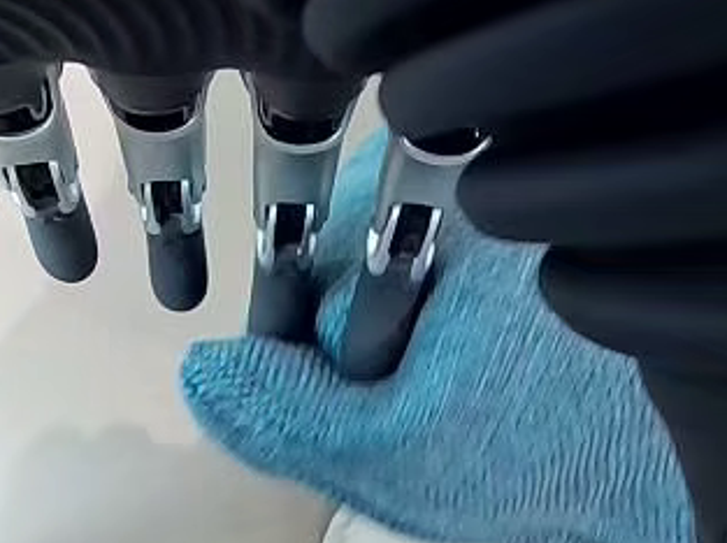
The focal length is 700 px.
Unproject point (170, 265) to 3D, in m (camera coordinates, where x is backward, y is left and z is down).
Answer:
(-0.164, 0.045, -0.001)

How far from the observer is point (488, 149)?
2.80 inches

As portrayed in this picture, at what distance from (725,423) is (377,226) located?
0.085 meters

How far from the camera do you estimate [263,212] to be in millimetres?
152

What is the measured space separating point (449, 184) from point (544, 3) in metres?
0.072

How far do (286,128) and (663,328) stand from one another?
0.296 feet

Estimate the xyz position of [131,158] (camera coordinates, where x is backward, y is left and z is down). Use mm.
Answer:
(-150, 49, -23)

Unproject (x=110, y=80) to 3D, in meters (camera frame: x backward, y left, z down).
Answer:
(-0.121, 0.042, -0.031)

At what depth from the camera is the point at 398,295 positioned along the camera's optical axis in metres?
0.144

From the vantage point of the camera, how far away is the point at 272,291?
15.9 centimetres

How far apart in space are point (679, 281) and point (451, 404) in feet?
0.298

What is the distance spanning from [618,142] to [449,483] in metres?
0.105

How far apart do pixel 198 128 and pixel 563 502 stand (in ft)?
0.354

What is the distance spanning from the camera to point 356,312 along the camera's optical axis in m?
0.147

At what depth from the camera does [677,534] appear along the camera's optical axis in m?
0.143

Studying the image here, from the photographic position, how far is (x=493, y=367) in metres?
0.147

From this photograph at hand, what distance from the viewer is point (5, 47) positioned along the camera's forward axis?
0.288 feet

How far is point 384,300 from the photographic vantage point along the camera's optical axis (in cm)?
14.5
